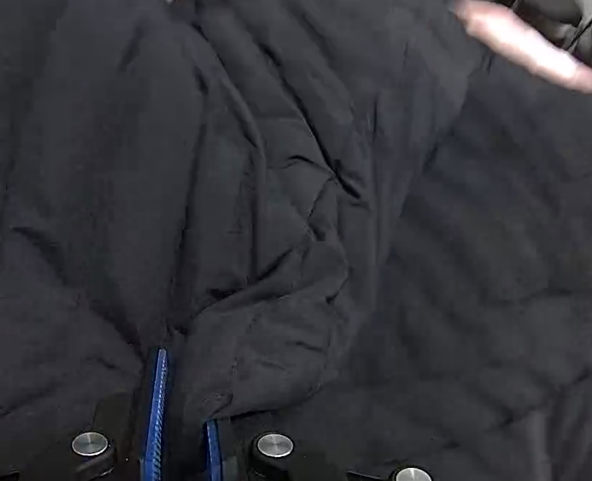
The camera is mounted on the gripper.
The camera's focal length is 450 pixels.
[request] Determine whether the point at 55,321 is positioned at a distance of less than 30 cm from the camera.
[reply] yes
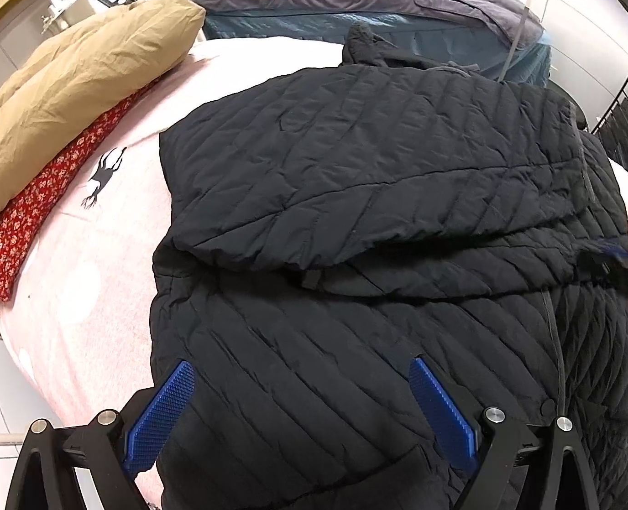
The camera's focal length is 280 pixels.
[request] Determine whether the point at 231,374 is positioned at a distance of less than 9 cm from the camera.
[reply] no
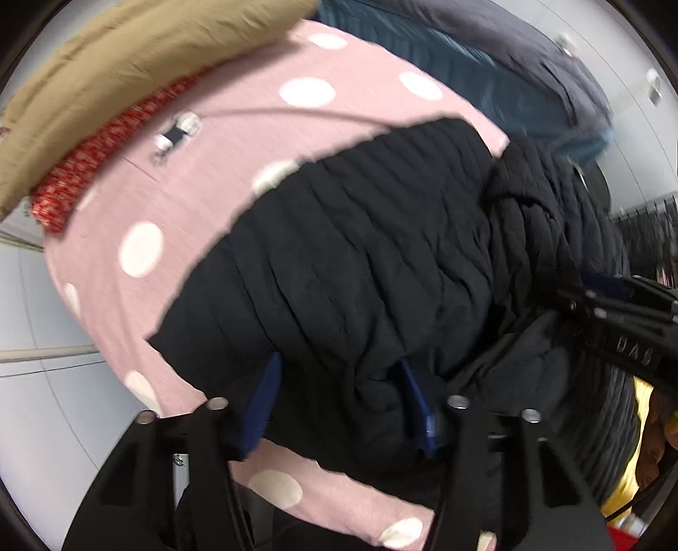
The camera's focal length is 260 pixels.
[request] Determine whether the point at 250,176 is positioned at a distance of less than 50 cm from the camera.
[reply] yes
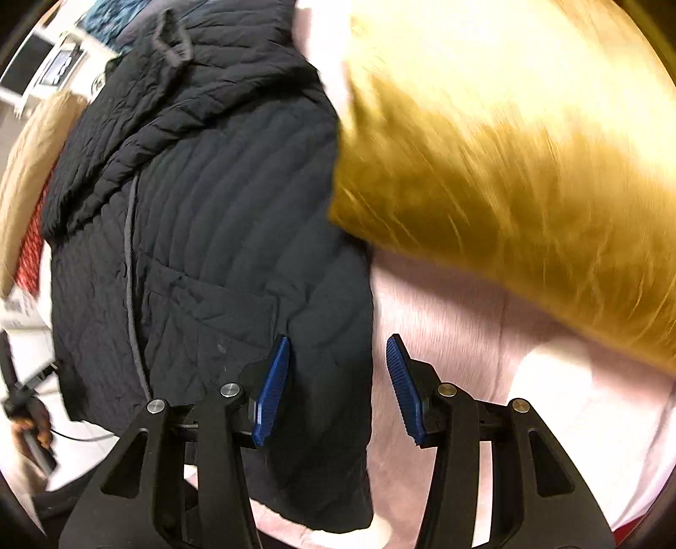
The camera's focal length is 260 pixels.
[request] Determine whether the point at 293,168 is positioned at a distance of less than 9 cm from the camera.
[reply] no
